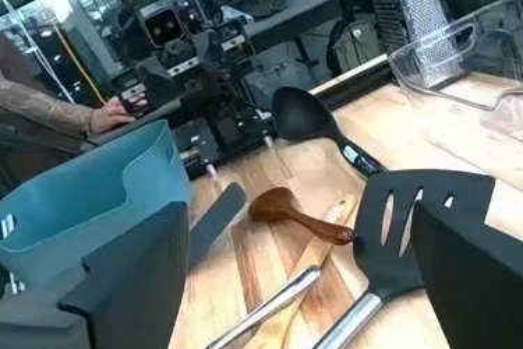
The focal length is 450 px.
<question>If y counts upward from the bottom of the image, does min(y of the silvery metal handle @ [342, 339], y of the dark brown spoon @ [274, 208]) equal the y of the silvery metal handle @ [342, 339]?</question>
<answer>yes</answer>
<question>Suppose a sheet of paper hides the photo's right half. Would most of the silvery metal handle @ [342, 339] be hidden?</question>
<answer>yes</answer>
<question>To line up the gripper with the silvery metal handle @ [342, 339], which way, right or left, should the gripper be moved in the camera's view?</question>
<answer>right</answer>
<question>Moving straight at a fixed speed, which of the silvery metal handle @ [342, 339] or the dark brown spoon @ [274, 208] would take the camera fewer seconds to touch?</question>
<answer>the silvery metal handle</answer>
